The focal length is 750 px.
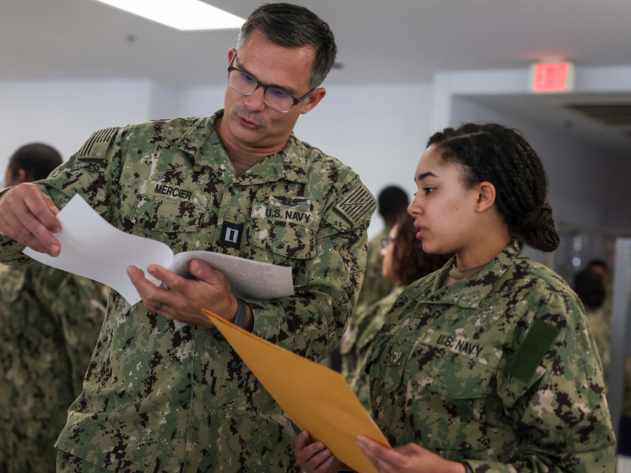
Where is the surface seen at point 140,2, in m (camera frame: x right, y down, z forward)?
(-1.20, -1.60, 5.14)

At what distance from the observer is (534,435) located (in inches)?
48.5

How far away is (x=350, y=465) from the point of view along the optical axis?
130 centimetres

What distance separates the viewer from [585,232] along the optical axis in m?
9.00

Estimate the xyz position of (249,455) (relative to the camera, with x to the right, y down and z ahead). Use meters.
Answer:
(-0.14, 0.47, 1.60)

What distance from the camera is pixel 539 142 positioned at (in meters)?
8.19

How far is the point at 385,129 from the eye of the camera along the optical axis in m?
7.44

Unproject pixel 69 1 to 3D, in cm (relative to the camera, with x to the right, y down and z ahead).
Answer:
(-171, -163, 522)

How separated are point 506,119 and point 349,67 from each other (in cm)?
185

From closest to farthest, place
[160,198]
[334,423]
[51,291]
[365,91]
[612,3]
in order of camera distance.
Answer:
1. [334,423]
2. [160,198]
3. [51,291]
4. [612,3]
5. [365,91]

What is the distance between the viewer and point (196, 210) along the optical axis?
1601 mm

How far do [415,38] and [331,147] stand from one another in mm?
2249

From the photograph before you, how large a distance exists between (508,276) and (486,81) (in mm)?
5544

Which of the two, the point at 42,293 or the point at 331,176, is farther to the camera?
the point at 42,293

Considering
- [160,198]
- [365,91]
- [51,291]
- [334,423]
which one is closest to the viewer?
[334,423]

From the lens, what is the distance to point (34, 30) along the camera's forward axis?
611 cm

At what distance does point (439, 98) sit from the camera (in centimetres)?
675

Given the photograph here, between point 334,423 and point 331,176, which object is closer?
point 334,423

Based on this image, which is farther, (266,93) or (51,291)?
(51,291)

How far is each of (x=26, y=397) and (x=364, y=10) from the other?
3.20 meters

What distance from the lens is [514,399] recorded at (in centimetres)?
124

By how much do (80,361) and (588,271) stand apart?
3565mm

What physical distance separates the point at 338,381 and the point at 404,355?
0.41 metres
